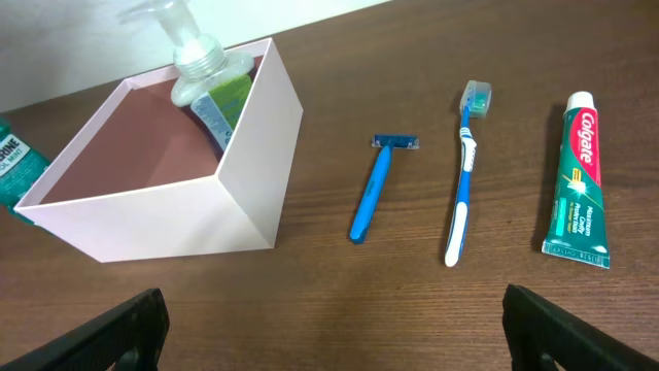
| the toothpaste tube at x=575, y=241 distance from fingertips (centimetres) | 18.6 |
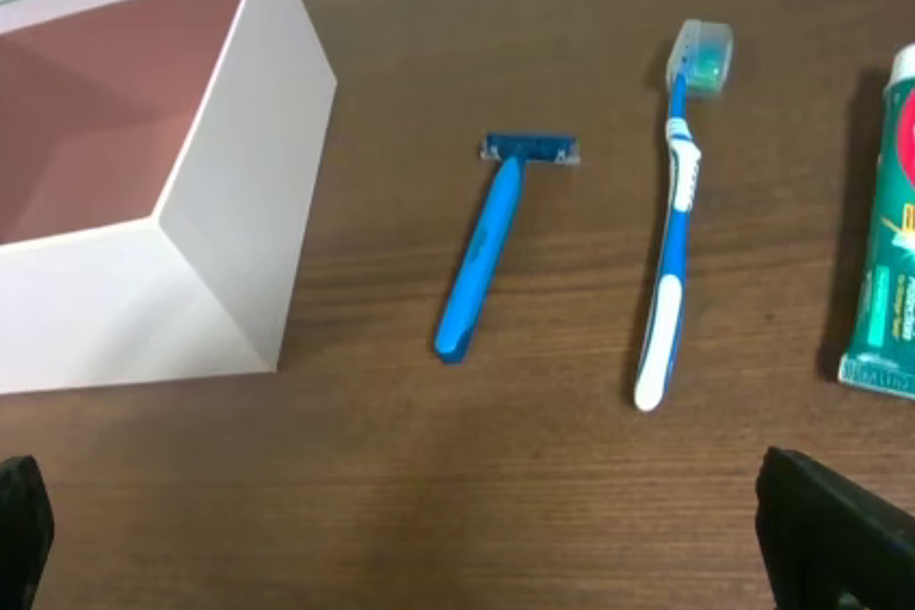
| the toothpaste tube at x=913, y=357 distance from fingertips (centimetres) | 18.7 |
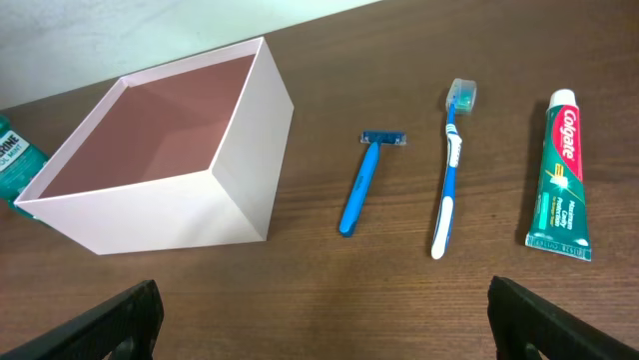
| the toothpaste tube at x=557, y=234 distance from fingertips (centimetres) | 18.6 |
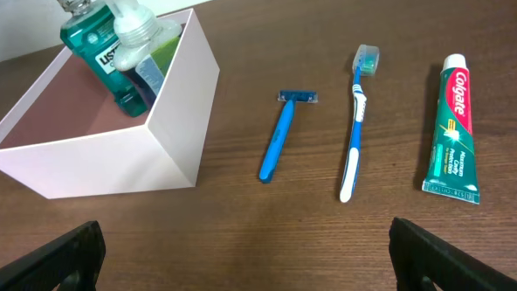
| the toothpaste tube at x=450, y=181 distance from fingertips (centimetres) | 18.6 |
